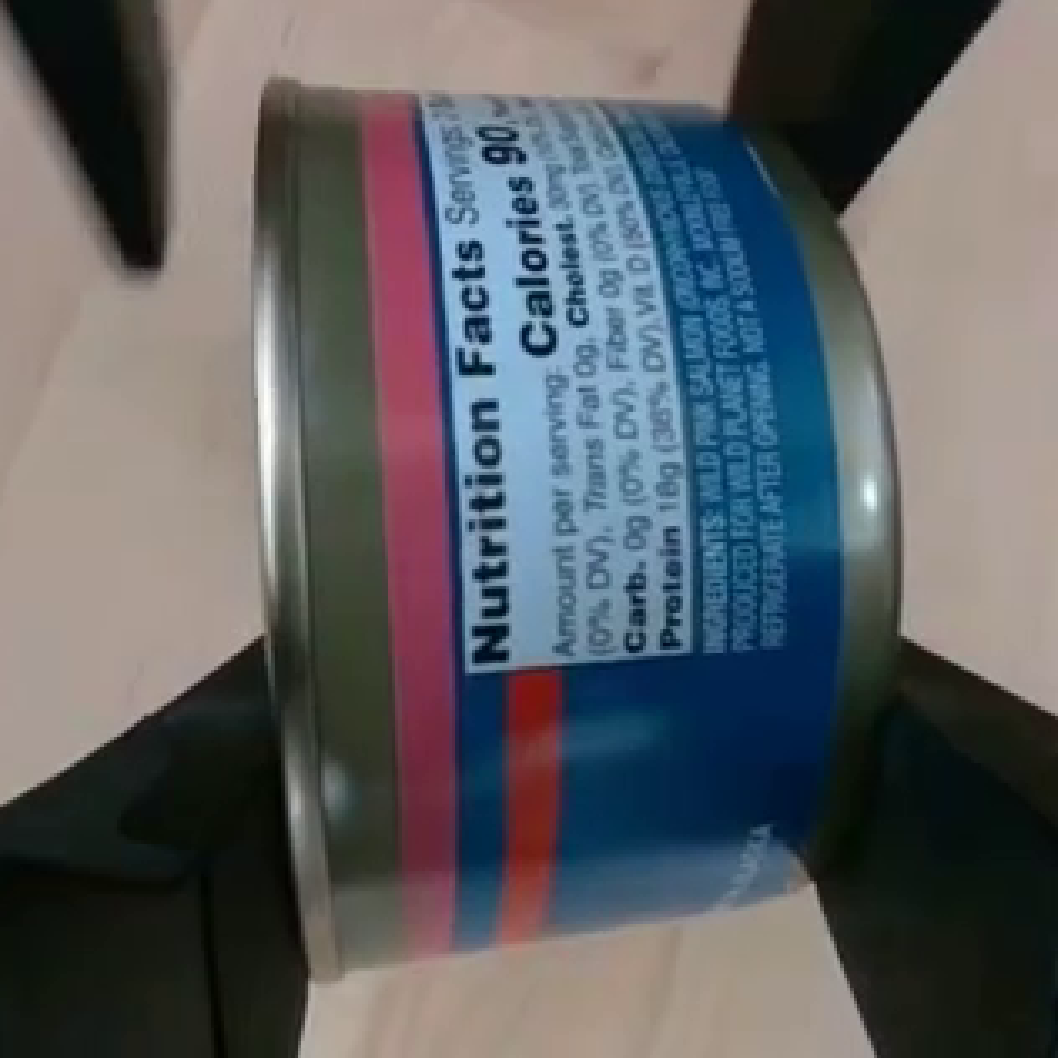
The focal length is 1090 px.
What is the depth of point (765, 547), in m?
0.076
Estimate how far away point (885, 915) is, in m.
0.079
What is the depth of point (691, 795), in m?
0.078
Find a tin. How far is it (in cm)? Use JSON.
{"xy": [580, 443], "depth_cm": 7.5}
